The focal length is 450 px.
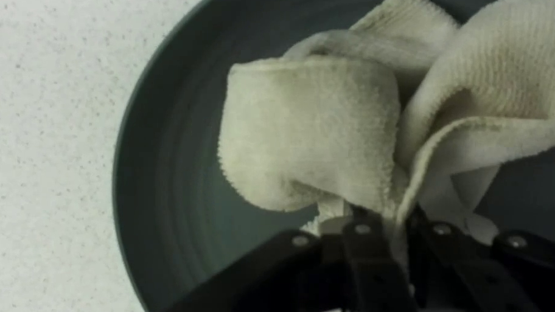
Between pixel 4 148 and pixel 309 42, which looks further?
pixel 4 148

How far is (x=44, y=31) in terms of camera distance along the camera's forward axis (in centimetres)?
23.7

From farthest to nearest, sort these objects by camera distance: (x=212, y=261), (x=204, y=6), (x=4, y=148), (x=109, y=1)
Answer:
(x=4, y=148) > (x=212, y=261) > (x=109, y=1) > (x=204, y=6)

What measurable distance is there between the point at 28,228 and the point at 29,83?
0.097 m

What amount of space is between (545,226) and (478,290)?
0.411ft

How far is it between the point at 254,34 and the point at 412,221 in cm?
10.0

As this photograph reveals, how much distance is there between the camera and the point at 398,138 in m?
0.152

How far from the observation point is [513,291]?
3.62 inches

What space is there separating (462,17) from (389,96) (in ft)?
0.180

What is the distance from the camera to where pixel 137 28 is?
22.2cm

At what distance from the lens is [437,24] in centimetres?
17.3

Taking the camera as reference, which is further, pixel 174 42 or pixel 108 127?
pixel 108 127

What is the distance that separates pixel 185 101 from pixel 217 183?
0.158 ft

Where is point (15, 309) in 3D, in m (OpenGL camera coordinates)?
(-0.182, -0.107, -0.318)

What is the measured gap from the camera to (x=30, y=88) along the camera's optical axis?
25.1 cm

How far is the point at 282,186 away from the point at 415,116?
5.5cm

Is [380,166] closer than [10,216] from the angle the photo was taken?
Yes

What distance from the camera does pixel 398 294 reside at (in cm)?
9.2

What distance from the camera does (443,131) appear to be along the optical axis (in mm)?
141

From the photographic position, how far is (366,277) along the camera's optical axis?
9.8 cm

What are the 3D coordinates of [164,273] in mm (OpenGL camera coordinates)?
(-59, -62, -237)

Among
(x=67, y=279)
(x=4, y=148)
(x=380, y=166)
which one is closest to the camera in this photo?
(x=380, y=166)

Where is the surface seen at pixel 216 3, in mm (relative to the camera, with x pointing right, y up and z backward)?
(-23, 59, -171)
